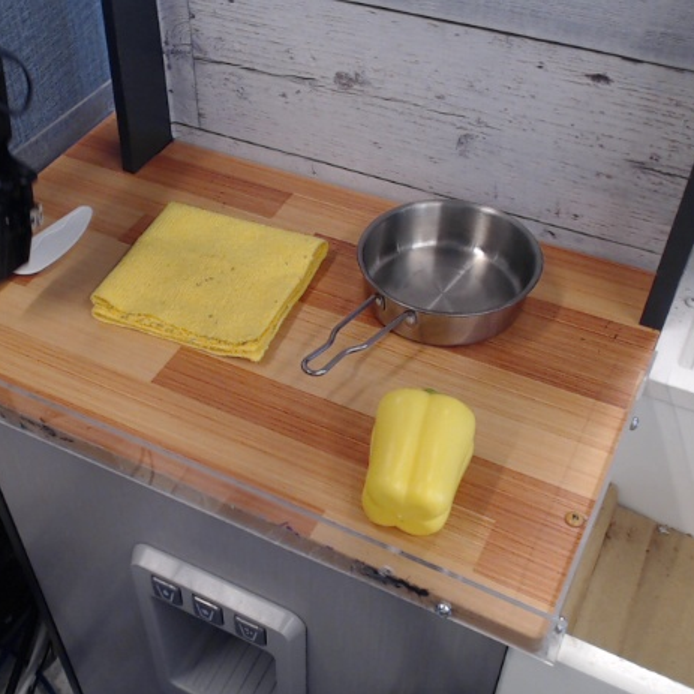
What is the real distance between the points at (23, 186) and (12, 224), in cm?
2.3
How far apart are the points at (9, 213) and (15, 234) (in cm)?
2.7
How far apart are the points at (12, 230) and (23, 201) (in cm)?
1.8
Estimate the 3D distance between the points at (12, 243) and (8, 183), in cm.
3.6
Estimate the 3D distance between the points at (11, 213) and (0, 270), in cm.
3.4
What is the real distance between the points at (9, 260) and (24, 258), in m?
0.011
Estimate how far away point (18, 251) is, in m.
0.499
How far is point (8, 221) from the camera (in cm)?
46.7
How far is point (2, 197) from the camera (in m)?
0.463
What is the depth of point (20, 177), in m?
0.453
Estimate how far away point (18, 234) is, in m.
0.494
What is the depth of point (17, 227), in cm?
47.5
